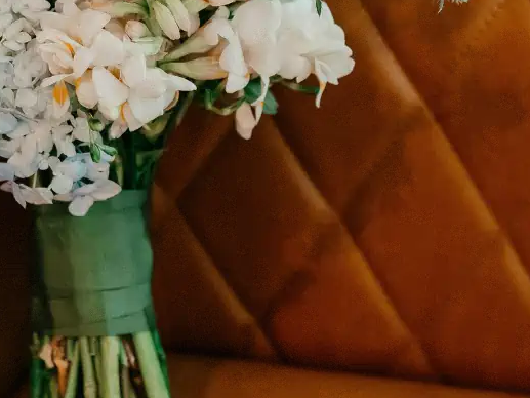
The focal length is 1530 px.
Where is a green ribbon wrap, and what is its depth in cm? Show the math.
Position in the image: (94, 268)
Edges: (85, 336), (105, 200)
Apparent size = sqrt((105 - 85)^2 + (336 - 200)^2) = 137 px
Physical size: about 7.2 cm
Distance = focal length * physical size / apparent size = 1530 * 7.2 / 137 = 80.4 cm
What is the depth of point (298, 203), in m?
0.938
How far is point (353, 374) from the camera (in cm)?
94.8
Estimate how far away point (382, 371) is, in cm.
95.1
